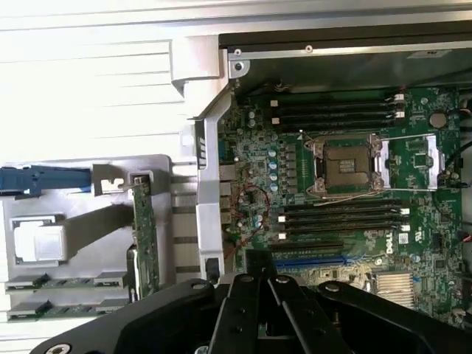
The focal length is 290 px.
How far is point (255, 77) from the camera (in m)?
0.27
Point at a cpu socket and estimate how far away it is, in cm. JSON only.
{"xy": [344, 158], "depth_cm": 35.1}
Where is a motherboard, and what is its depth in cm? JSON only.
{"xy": [336, 184], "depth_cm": 35.3}
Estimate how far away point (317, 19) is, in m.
0.36
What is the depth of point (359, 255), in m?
0.36
